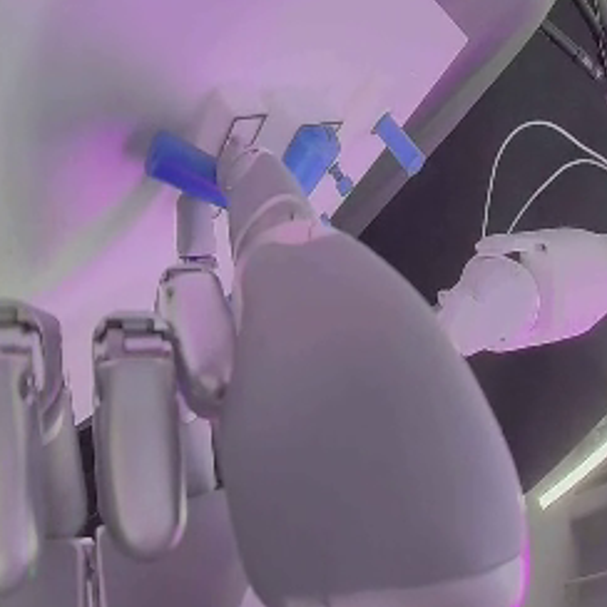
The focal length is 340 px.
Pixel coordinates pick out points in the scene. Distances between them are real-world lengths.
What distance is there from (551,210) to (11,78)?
2.668 ft

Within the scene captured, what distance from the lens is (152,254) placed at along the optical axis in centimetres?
16.2

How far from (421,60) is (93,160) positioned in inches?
9.14

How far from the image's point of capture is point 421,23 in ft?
0.57

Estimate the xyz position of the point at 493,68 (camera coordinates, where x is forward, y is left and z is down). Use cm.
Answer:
(46.2, -32.6, -30.8)

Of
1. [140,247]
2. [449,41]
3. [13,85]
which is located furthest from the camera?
[449,41]

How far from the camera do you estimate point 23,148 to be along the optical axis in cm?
6.5

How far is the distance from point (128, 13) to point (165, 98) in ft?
0.10

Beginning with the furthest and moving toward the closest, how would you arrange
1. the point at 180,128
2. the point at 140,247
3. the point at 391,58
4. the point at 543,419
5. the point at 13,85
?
the point at 543,419 → the point at 391,58 → the point at 140,247 → the point at 180,128 → the point at 13,85

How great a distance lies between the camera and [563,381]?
934 mm

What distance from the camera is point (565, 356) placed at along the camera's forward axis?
91.4 centimetres

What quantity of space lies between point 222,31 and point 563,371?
4.088 feet

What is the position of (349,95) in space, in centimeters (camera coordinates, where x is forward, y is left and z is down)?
(18.3, -2.9, -9.7)

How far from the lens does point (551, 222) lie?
606 mm

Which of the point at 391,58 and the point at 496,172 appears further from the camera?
the point at 496,172

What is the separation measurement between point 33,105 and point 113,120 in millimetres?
26

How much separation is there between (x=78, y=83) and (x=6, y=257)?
5.7 centimetres

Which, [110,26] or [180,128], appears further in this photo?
[180,128]

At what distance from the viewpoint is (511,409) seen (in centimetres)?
104.3

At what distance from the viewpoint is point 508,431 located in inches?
41.82

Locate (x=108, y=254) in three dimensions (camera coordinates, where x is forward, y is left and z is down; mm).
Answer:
(131, 86, -17)

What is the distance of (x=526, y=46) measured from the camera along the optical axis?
512mm

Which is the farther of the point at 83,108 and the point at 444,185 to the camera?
the point at 444,185
